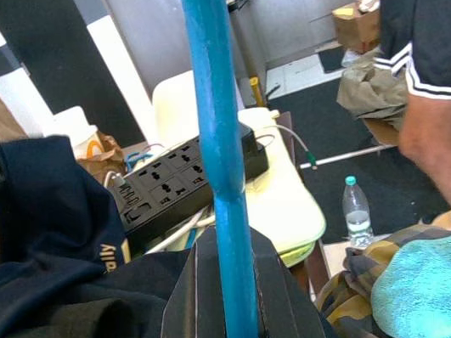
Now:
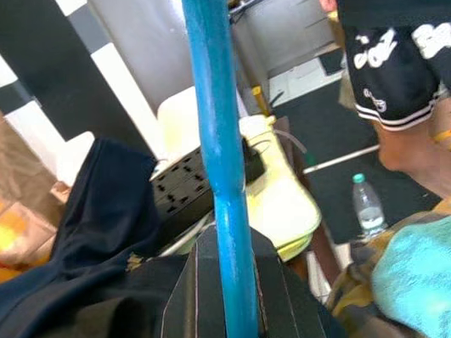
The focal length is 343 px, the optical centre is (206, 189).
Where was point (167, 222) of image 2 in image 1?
[160, 214]
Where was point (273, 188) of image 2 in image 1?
[276, 187]
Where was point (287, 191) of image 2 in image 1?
[289, 191]
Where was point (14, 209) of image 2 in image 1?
out of view
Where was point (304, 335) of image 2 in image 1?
on the gripper
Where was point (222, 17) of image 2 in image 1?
on the gripper
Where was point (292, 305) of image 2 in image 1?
on the gripper
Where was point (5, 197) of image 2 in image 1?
out of view
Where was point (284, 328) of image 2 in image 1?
on the gripper
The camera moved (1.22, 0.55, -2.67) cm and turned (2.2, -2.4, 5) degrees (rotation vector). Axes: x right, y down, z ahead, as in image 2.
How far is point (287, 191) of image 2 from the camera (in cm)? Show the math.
Same point in image 1: (289, 191)
Lens distortion: small
With the camera's turn undone = (289, 191) rotated by (-2.2, 2.4, -5) degrees = (305, 196)
Parallax in x = 305 − 287 = 18 px
Pixels from centre = 305 − 206 = 99 px
Depth = (focal length × move right − pixels from centre × move ahead) / parallax = (343 × 1.22 − 99 × (-2.67)) / 18 = (418.46 − (-264.33)) / 18 = 682.79 / 18 = 37.9 cm
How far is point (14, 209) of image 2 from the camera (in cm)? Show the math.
Same point in image 1: out of view, so can't triangulate
Depth ≈ 52.0 cm
